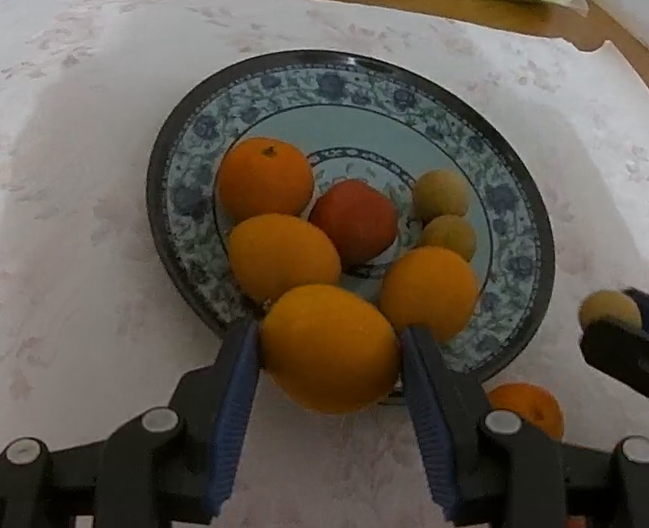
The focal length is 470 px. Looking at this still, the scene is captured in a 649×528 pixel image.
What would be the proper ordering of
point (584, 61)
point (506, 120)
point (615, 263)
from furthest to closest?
point (584, 61) → point (506, 120) → point (615, 263)

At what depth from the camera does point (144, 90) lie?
0.210 meters

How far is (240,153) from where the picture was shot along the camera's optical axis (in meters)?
0.160

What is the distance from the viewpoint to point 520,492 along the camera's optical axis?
0.207ft

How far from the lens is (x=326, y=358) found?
112 mm

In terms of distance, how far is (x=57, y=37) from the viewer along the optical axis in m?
0.215

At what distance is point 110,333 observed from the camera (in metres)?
0.148

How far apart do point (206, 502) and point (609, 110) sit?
383mm

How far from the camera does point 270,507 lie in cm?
13.4

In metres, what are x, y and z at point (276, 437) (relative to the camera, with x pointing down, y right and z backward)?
(0.058, -0.016, -0.146)

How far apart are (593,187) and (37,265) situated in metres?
0.298

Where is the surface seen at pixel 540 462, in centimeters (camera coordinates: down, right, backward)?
(3.5, 3.6, -6.9)

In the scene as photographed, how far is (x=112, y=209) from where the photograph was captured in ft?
0.562

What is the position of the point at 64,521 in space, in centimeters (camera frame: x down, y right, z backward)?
(5.0, -4.8, -6.7)

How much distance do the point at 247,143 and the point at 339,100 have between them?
0.267ft

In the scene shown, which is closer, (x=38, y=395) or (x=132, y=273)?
(x=38, y=395)

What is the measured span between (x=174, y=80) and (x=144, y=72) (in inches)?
0.72

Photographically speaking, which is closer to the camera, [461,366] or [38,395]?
[38,395]

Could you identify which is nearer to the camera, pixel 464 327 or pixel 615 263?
pixel 464 327

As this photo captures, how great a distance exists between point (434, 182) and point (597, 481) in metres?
0.141

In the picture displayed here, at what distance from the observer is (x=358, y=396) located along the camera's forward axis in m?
0.116

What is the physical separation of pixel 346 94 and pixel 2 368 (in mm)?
199

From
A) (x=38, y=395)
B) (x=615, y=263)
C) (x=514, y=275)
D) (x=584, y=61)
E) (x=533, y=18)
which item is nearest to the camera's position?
(x=38, y=395)
